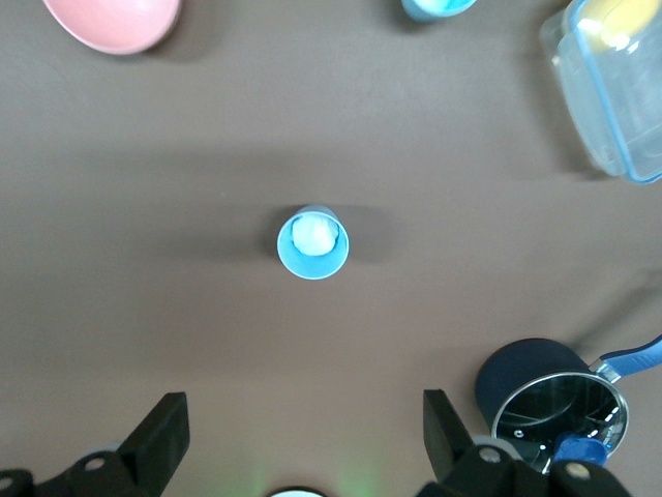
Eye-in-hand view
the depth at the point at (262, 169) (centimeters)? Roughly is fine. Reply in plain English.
From the lens, the point at (262, 169) is about 48 cm away.
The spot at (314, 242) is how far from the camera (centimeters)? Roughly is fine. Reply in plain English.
The camera is separated from the spot at (314, 242) by 49 cm.
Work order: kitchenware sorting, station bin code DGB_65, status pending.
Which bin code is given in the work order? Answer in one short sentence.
The bin code is DGB_65.
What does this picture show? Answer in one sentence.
A black gripper is seen from above over a grey-brown surface with a small blue cup holding a white object, a dark pot with a blue handle, a clear container with a blue rim and part of a pink bowl.
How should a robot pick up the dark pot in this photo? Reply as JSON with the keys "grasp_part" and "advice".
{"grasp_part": "blue handle", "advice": "Grip the handle firmly and keep the pot level so that whatever is inside doesn't fall out."}
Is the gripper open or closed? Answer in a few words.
It is open.
